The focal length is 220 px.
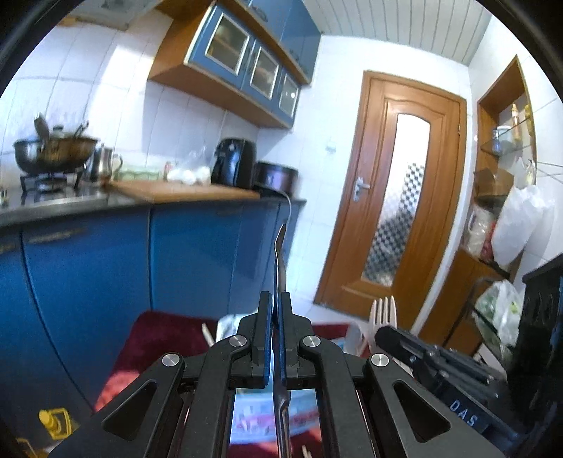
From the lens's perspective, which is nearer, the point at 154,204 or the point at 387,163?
the point at 154,204

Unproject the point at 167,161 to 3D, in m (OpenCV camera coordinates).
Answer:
(-0.598, -0.434, 1.023)

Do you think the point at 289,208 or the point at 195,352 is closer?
the point at 195,352

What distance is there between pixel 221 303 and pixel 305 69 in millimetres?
1674

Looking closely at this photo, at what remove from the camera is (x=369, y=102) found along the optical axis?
126.9 centimetres

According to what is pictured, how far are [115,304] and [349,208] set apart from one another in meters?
1.473

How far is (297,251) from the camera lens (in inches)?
67.64

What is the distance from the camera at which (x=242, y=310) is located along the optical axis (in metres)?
1.266

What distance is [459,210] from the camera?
1124mm

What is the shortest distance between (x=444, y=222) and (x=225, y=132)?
5.480 feet

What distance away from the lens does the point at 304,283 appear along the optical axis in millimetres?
1742

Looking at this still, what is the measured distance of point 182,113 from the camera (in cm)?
98.0

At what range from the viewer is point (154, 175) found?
88.8 centimetres

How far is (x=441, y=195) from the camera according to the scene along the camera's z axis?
1.181 meters

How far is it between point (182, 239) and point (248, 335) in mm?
662

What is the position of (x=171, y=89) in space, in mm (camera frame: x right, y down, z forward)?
(-558, -805, 846)

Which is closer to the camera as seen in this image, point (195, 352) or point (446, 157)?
point (195, 352)
